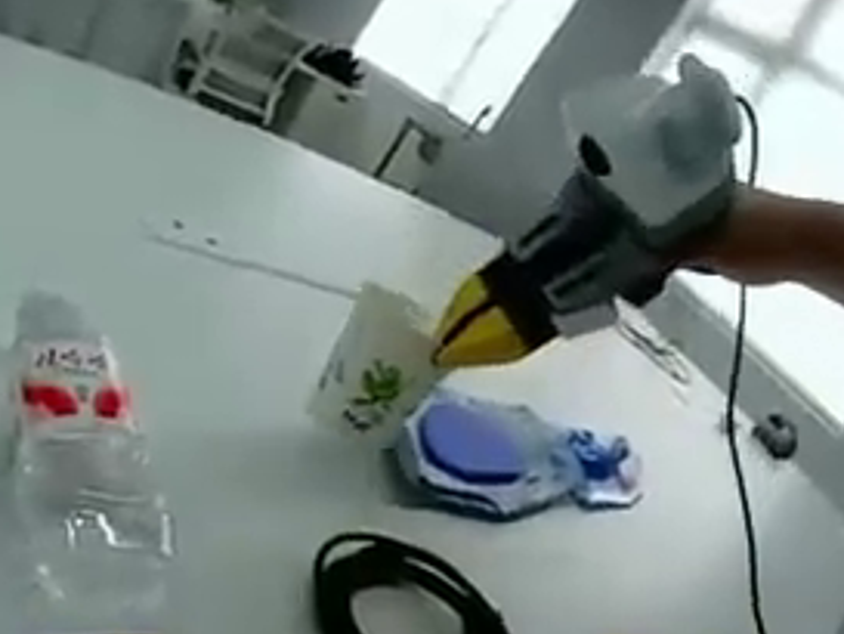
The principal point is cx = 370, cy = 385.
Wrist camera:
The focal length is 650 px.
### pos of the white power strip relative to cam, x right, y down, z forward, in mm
(-114, -98, 586)

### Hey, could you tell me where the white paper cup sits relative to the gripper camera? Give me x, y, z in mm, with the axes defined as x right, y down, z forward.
(-1, -1, 355)

